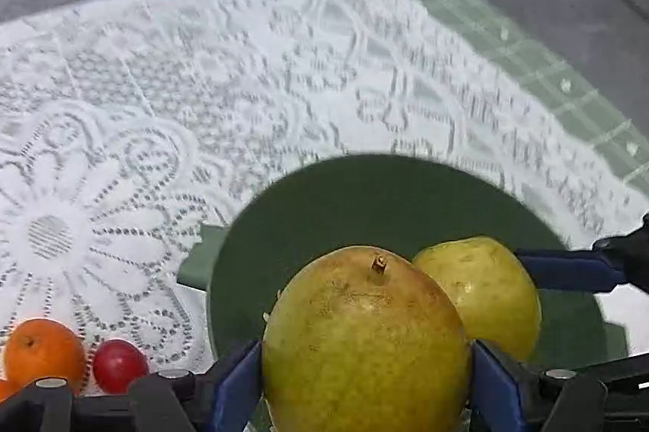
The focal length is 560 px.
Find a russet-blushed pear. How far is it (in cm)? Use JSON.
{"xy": [365, 365], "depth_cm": 12.0}
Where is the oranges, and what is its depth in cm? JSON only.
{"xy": [44, 354], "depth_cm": 23.9}
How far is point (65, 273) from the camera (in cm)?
30.4
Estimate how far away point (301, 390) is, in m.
0.123
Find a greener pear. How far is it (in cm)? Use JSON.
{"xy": [490, 293], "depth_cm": 22.3}
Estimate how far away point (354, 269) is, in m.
0.133
